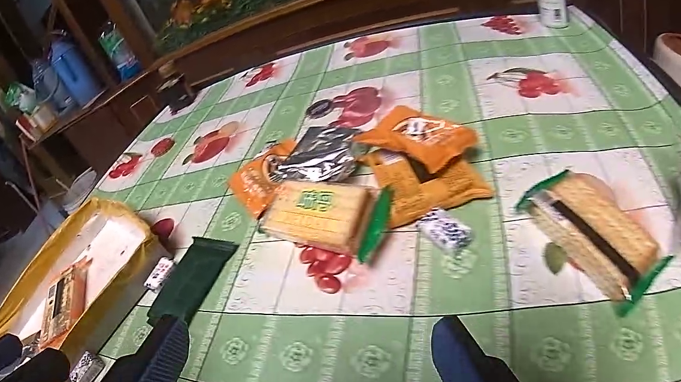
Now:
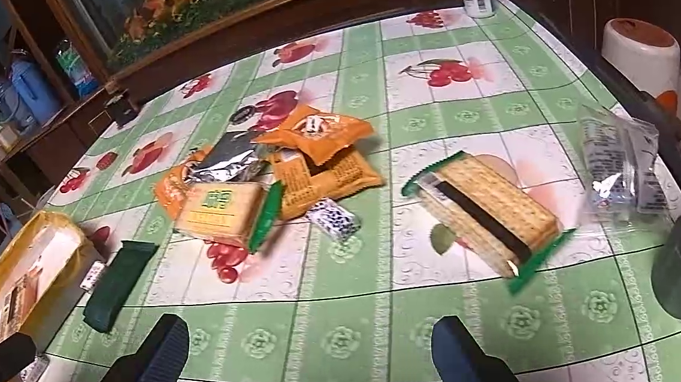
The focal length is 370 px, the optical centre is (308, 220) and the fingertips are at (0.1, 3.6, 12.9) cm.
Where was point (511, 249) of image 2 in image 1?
[624, 274]
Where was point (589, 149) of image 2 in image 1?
out of view
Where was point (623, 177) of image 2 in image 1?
out of view
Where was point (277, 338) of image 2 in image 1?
[392, 356]
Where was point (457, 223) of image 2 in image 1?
[572, 244]
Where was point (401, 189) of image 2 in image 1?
[514, 204]
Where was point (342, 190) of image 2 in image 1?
[452, 200]
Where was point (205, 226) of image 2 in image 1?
[301, 229]
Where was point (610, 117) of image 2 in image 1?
out of view
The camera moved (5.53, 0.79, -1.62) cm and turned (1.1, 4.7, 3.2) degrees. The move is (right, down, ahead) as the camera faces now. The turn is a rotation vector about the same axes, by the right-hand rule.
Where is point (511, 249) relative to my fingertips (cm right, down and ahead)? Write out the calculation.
Same point in image 1: (624, 274)
Lens distortion: too large to triangulate
Depth ≈ 17.6 cm
Right of the camera ≈ 10.9 cm
Down from the camera ≈ 1.6 cm
From the fingertips = (right, down, depth) - fingertips = (10.9, 1.6, 17.6) - (0.1, 3.6, 12.9) = (10.8, -2.0, 4.7) cm
Between the fingers? no
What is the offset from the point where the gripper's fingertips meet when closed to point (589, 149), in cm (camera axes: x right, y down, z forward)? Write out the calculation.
Same point in image 1: out of view, so can't triangulate
Depth ≈ 17.6 cm
Right of the camera ≈ 17.3 cm
Down from the camera ≈ -4.4 cm
From the fingertips = (right, down, depth) - fingertips = (17.3, -4.4, 17.6) - (0.1, 3.6, 12.9) = (17.2, -8.0, 4.7) cm
Between the fingers? no
